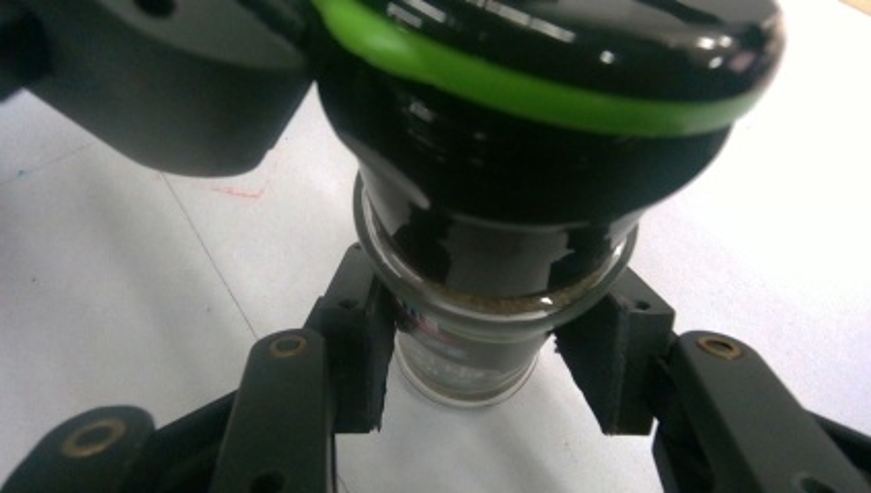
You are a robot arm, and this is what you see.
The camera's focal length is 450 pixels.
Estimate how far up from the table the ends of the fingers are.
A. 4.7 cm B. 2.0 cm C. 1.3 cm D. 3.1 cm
D

